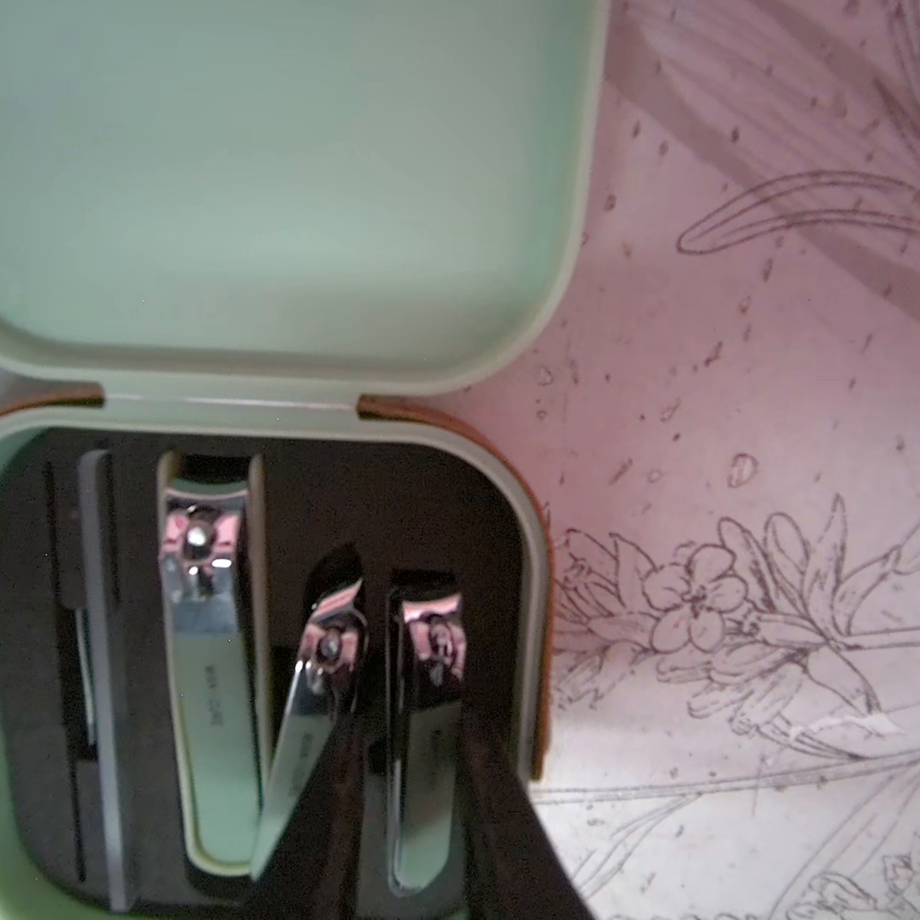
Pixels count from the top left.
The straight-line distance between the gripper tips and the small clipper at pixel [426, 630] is 2 centimetres.
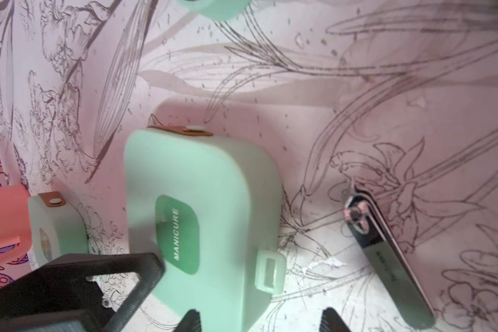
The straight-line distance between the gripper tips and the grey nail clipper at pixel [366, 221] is 5 centimetres.
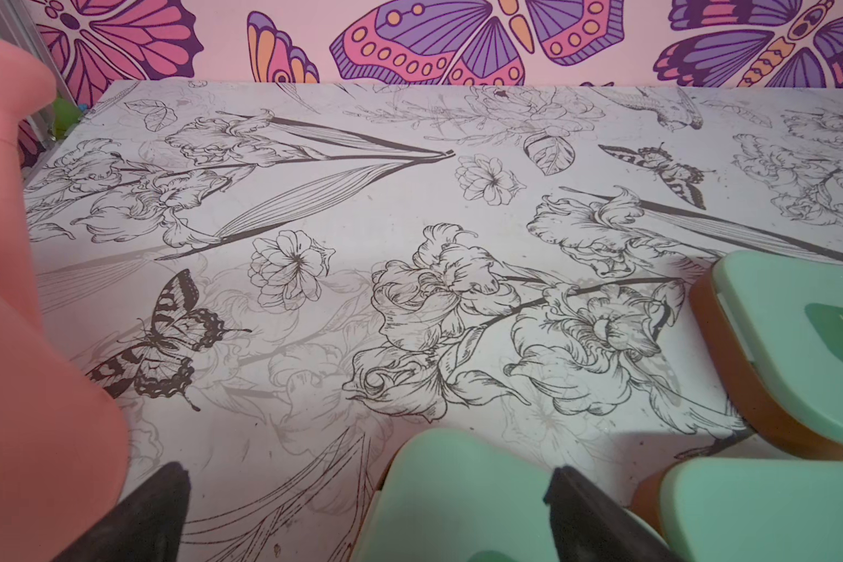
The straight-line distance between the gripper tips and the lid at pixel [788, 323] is 24 centimetres.
